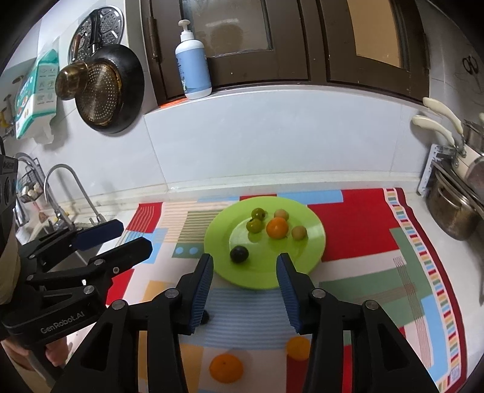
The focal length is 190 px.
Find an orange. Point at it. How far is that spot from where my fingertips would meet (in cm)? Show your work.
Where the fingertips would meet: at (246, 259), depth ≈ 12.9 cm
Orange: at (278, 228), depth ≈ 31.7 cm
Ahead = object depth − fingertip depth = 31.7 − 12.9 = 18.8 cm
Right of the fingertips ≈ 5.6 cm
Down from the fingertips ≈ -0.1 cm
Total distance = √(ahead² + right² + down²) = √(18.8² + 5.6² + (-0.1)²) = 19.6 cm
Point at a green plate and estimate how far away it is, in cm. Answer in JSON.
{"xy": [227, 232], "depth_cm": 35.9}
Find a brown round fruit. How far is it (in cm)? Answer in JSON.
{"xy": [298, 232], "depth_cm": 31.6}
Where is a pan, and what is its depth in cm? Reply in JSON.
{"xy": [106, 86], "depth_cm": 23.9}
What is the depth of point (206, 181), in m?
0.436
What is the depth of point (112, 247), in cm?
36.9
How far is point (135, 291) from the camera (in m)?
0.276
